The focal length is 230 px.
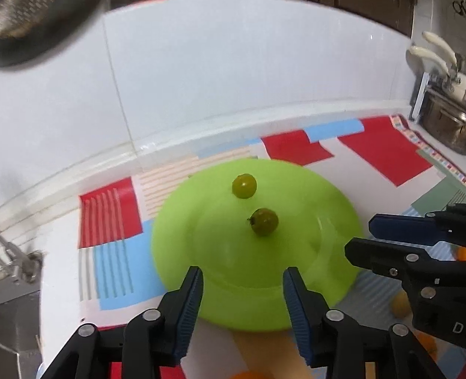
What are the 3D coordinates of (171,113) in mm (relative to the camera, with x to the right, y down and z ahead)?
(-85, -106, 295)

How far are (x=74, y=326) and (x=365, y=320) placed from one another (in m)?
0.283

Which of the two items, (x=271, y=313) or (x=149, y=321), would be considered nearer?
(x=149, y=321)

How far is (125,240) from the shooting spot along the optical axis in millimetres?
237

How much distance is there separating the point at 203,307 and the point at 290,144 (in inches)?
10.96

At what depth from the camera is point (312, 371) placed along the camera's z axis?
128 millimetres

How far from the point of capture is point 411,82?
0.442 m

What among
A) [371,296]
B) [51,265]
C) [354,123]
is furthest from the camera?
[354,123]

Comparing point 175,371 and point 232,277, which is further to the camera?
point 232,277

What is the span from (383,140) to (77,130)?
0.530 metres

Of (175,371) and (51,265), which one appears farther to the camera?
(51,265)

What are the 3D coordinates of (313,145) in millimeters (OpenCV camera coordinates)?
(134, -76, 364)

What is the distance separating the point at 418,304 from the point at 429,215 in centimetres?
9.2

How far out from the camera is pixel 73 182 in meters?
0.269

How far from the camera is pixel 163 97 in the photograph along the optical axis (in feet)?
0.910

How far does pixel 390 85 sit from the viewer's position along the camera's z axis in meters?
0.421

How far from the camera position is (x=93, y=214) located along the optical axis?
259mm

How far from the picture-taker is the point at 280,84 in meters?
0.334

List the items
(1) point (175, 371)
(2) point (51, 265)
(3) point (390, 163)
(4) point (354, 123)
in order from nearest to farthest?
(1) point (175, 371) → (2) point (51, 265) → (3) point (390, 163) → (4) point (354, 123)

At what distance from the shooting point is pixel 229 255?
0.214 metres

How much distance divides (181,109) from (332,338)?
0.307 meters

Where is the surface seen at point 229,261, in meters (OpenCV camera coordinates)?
(-0.004, 0.068, 0.209)

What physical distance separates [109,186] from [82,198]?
47 millimetres
